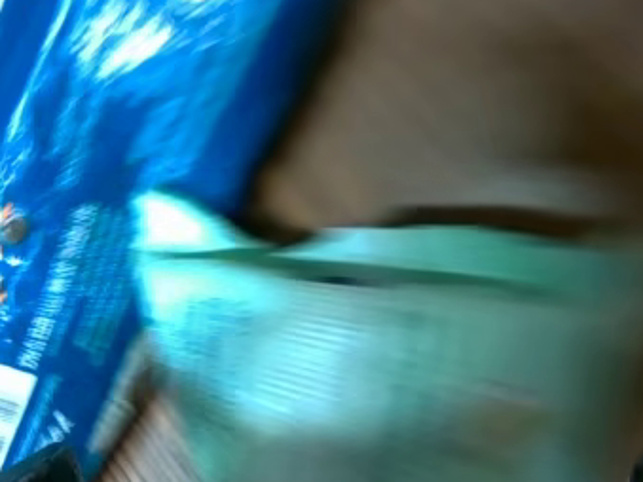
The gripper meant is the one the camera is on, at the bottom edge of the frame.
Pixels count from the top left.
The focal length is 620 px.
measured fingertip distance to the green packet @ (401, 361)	0.03 metres
